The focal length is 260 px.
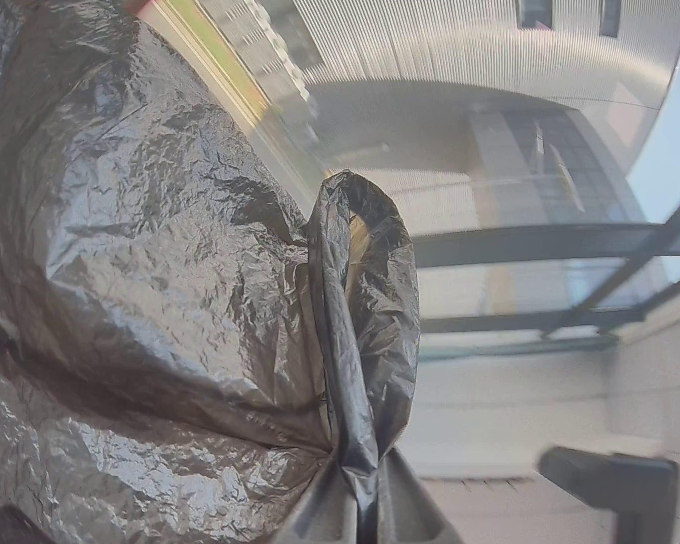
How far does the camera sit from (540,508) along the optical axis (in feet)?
5.61

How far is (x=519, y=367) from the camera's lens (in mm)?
2654

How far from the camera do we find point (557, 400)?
2.25 meters

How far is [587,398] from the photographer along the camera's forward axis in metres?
2.10

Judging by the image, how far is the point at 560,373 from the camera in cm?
241.0

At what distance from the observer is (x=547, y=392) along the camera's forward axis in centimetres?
235.4

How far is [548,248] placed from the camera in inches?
41.44

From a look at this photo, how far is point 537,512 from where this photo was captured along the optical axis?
1.69m

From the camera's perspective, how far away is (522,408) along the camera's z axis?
7.758ft

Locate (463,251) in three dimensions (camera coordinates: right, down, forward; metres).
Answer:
(0.593, -0.112, 1.184)

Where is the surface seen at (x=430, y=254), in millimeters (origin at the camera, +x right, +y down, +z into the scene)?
(440, -93, 1236)
